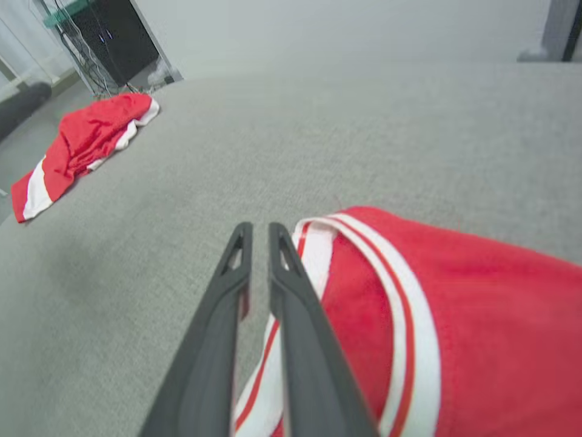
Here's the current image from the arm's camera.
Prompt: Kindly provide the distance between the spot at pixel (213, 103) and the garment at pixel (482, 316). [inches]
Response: Close to 15.2 in.

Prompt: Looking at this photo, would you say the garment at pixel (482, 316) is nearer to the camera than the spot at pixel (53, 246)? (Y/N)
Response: Y

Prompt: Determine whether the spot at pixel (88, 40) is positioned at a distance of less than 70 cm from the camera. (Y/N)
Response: N

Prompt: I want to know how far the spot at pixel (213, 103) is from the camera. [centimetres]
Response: Close to 39.7 cm.

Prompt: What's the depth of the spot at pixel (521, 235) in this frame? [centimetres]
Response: Roughly 16.1 cm from the viewpoint.

